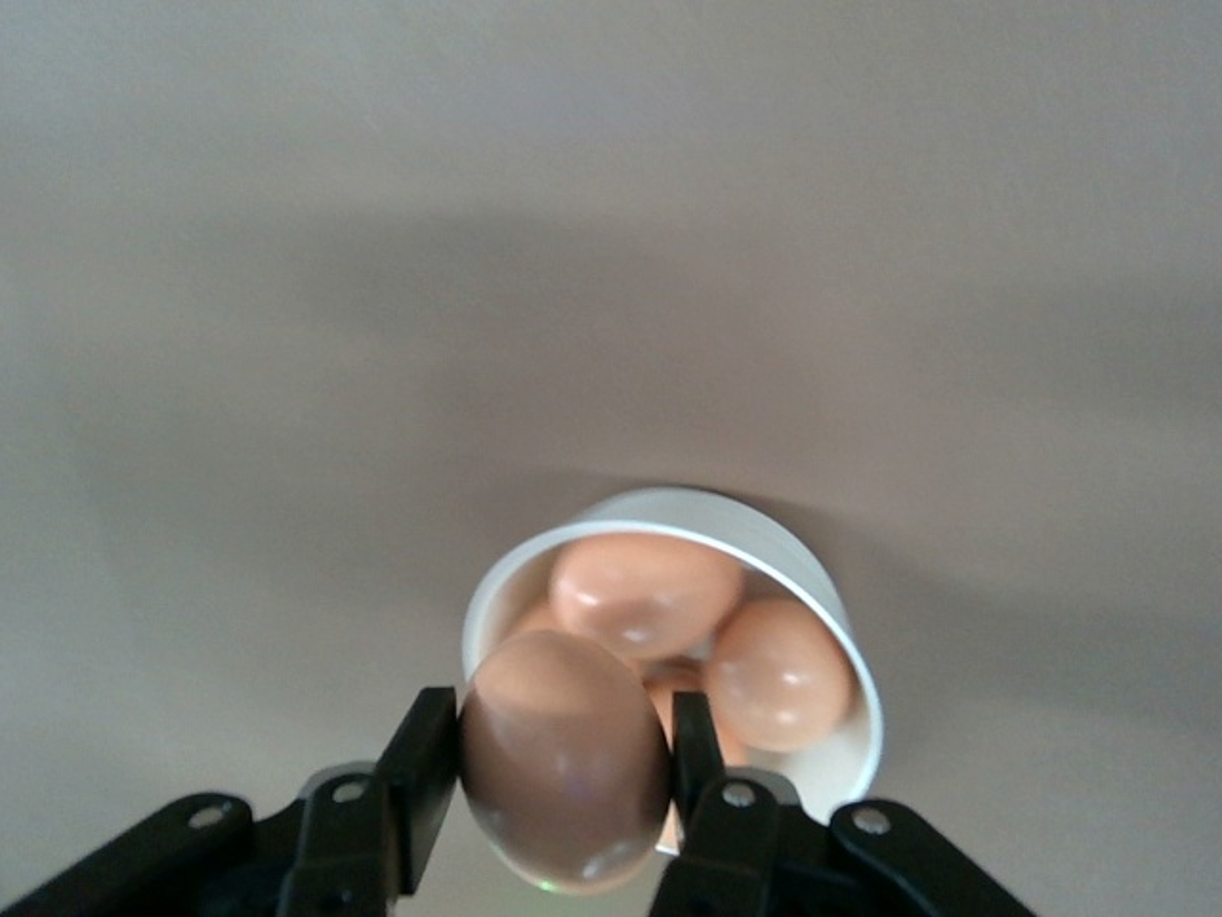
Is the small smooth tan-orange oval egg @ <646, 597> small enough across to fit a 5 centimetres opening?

Yes.

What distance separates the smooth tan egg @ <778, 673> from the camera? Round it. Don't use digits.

Twenty centimetres.

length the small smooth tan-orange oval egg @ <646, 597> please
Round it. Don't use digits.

Five centimetres.

